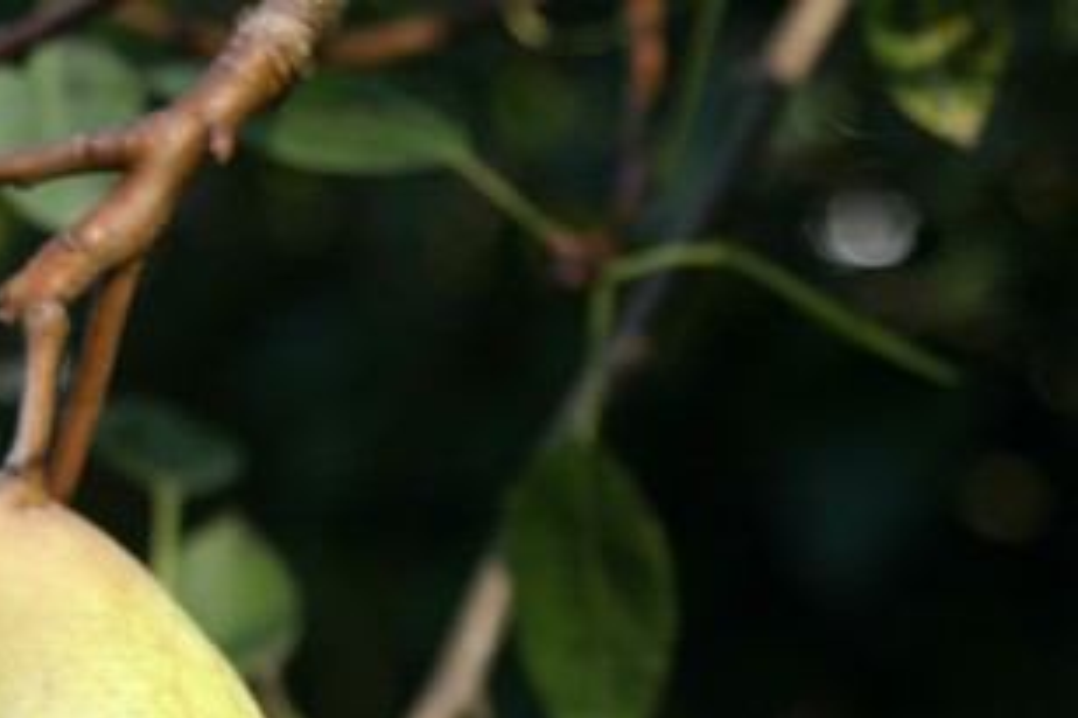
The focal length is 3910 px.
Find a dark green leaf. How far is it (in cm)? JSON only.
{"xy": [593, 604], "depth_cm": 63.8}
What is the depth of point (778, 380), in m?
0.894
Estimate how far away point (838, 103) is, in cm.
87.3
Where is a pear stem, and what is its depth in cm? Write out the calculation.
Position in the image: (92, 380)
Opposite edges: (57, 499), (131, 260)
Apparent size = √((131 − 57)² + (499 − 260)²) = 250 px
Physical size ≈ 3.1 cm
Distance from the camera = focal length × physical size ÷ apparent size = 3910 × 3.1 ÷ 250 = 48.5 cm
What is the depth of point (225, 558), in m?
0.649
